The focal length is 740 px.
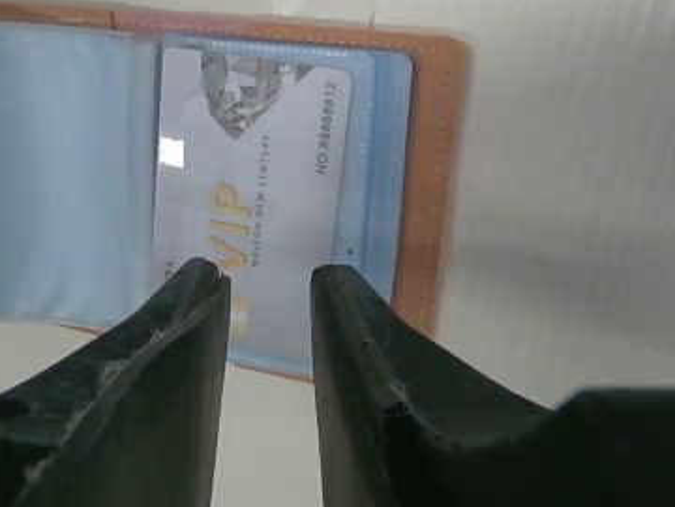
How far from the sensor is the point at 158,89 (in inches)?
8.09

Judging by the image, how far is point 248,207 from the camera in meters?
0.208

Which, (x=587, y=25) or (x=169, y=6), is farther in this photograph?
(x=169, y=6)

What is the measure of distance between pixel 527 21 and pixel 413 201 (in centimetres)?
5.5

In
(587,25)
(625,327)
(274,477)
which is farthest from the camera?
(274,477)

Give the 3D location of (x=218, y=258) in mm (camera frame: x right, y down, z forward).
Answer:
(-35, 1, 215)

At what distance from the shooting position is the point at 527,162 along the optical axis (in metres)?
0.193

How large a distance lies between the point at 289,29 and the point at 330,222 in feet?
0.178

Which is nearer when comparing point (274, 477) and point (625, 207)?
point (625, 207)

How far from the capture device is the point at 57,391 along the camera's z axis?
79 mm

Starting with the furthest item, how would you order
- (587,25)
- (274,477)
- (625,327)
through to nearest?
(274,477) > (625,327) > (587,25)

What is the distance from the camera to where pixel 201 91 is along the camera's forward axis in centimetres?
20.1

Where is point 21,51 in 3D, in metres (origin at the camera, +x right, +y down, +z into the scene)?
(-0.091, -0.058, 0.202)

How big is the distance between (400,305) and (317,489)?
7.1cm

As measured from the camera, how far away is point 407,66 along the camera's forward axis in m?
0.189

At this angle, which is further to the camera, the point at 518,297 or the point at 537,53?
the point at 518,297

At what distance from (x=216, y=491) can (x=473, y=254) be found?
0.397ft

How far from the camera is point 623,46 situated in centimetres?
17.9

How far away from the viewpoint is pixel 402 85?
19.0 cm

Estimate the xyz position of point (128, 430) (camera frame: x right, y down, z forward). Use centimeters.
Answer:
(-1.9, 1.6, 6.6)

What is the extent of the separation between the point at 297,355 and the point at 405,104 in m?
0.080

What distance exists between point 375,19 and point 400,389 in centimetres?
13.2

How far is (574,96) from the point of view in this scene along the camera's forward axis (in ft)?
0.608
